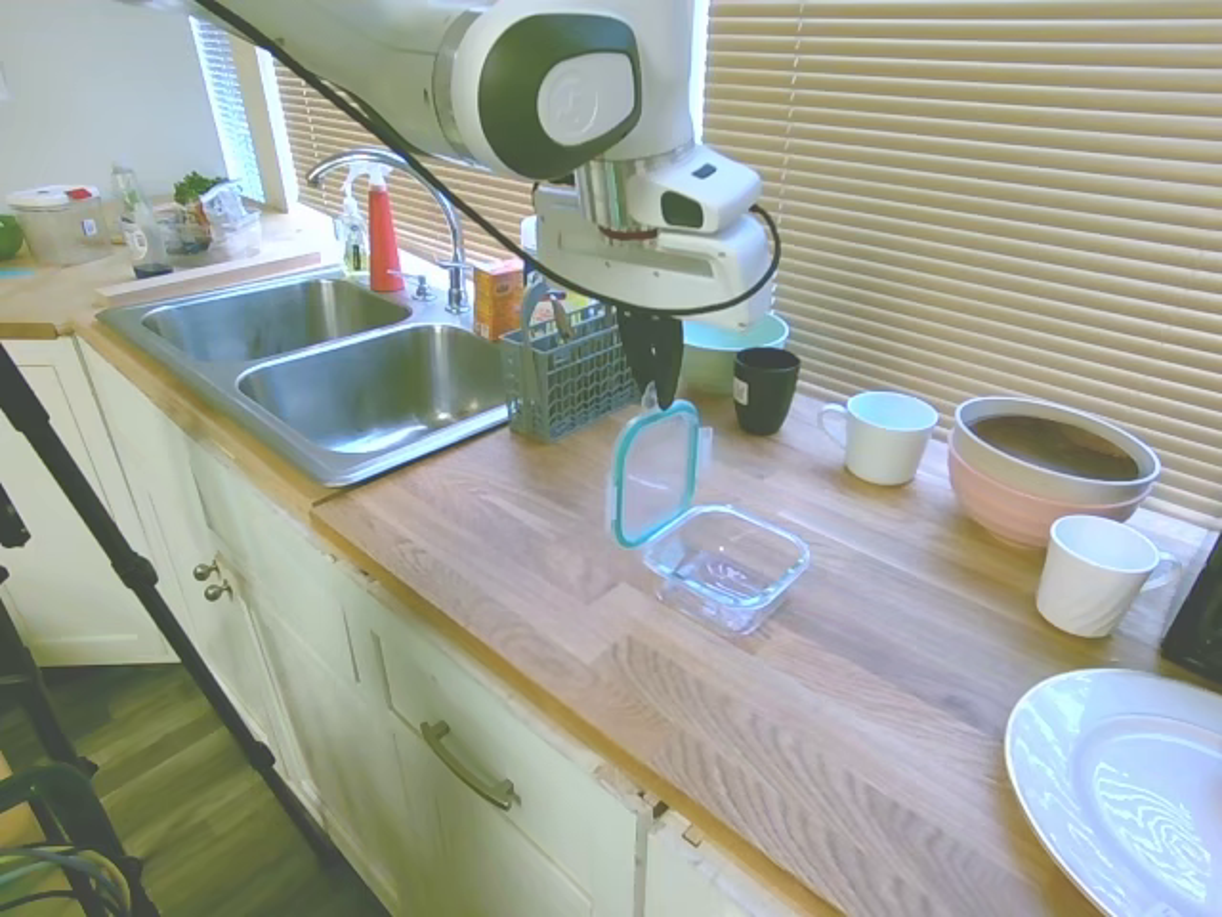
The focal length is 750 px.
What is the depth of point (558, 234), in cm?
59.7
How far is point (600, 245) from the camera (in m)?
0.58
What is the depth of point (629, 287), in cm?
58.3
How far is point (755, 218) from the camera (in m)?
0.52
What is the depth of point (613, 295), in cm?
59.8
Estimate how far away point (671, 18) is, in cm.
45.4
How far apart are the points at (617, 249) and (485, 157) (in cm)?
15.4
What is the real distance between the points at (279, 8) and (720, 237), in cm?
28.6
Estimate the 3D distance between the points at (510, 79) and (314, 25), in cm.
12.7
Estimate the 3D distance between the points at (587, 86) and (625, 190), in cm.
9.1
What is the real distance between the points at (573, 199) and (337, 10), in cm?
20.5
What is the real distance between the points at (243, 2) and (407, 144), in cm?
12.9
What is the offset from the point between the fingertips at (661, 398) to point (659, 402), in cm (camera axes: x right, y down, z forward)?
-0.2, 0.4, -1.1
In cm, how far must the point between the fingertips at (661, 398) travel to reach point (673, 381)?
2.4
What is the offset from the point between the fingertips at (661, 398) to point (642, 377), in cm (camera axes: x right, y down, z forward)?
-1.7, -1.7, -1.6
